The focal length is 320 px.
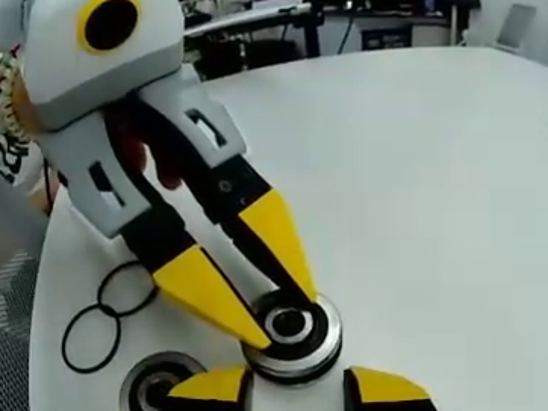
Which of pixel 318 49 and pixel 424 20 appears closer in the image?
pixel 318 49

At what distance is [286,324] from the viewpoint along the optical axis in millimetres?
124

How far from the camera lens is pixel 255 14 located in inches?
21.82

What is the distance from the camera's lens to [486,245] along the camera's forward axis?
0.162m

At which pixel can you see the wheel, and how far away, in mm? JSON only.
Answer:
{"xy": [292, 333], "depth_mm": 120}

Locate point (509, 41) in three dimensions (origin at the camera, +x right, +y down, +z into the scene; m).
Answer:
(1.497, -1.093, 1.454)

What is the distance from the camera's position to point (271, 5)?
665 mm

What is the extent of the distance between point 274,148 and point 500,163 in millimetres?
208

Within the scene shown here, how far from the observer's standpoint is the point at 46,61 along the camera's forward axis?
0.081 m

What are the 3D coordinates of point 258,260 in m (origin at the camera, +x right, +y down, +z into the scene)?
(-0.007, 0.025, 0.141)

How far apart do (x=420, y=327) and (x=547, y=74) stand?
0.852 meters

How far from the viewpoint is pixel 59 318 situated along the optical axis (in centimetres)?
15.7

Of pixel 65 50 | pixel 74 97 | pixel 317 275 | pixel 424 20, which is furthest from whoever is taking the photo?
pixel 424 20

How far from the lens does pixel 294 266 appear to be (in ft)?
0.420

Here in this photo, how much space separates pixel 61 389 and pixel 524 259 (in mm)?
271

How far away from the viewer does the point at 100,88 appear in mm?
112

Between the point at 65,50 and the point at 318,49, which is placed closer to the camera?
the point at 65,50

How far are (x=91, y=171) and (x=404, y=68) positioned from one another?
1.817 ft
